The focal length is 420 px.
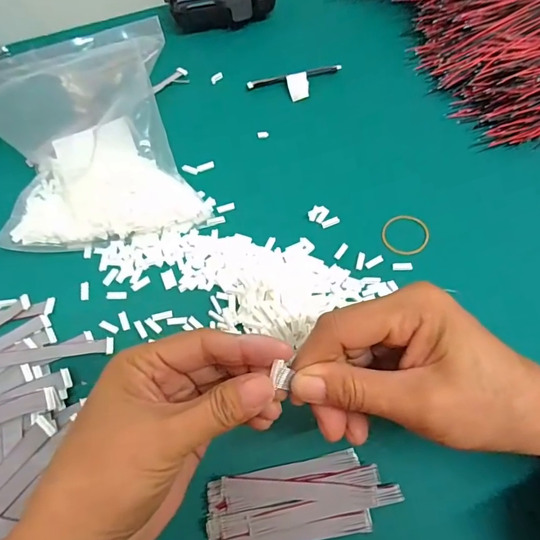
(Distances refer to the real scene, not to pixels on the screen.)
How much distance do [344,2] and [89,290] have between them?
377mm

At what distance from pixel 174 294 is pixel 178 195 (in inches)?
3.08

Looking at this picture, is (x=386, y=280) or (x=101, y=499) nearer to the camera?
(x=101, y=499)

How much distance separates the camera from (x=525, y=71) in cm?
35.0

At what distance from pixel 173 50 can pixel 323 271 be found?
0.927 ft

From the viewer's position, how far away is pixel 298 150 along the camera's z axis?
1.207 feet

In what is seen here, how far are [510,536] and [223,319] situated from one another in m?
0.212

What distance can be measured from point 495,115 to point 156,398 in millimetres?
352

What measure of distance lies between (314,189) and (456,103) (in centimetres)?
16.0

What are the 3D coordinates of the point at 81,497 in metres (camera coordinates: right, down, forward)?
(-0.073, 0.088, 0.162)

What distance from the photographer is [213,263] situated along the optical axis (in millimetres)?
311

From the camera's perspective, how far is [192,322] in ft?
0.964

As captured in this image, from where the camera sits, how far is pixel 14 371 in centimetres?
26.3

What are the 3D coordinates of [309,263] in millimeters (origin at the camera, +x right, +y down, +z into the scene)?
(30, -5, 309)

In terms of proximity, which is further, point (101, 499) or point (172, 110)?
point (172, 110)

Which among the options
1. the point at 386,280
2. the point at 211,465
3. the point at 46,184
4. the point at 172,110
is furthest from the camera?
the point at 172,110

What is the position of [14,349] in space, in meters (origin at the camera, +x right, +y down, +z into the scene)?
(-0.168, 0.053, 0.279)

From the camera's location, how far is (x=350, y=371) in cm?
18.5

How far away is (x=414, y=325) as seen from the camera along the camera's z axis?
181 mm

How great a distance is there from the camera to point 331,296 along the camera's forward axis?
0.296 meters

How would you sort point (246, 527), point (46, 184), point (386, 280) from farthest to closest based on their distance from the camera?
point (46, 184), point (386, 280), point (246, 527)

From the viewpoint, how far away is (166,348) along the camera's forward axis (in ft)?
0.668

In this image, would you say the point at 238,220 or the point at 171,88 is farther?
the point at 171,88
